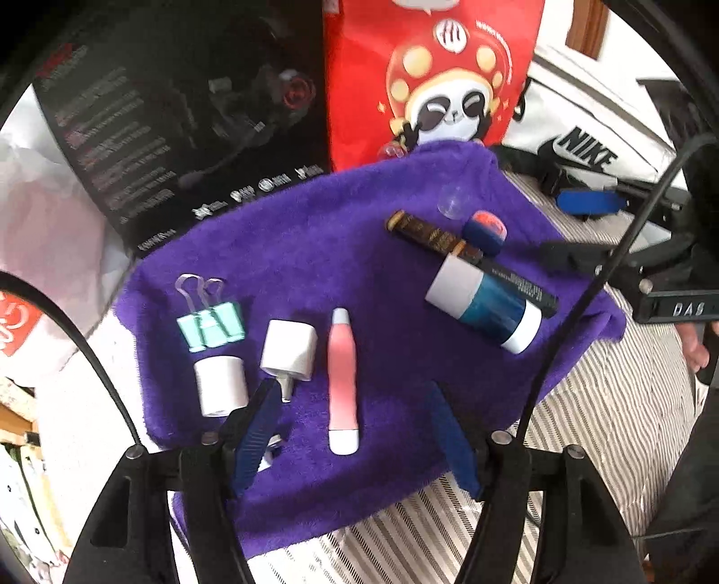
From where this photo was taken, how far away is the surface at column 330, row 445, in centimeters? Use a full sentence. From where the picture was taken, the surface at column 330, row 445 is about 14.2 cm away.
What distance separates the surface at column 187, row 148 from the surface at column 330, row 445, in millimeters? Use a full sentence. The distance of the surface at column 187, row 148 from the surface at column 330, row 445 is about 228 mm.
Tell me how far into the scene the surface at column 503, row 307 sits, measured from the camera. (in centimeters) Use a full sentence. The surface at column 503, row 307 sits 15.3 cm from the camera.
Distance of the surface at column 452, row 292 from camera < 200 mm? Yes
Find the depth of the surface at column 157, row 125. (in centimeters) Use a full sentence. Relative to the camera, the surface at column 157, row 125 sits at a depth of 12.1 cm.
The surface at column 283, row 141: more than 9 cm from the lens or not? Yes
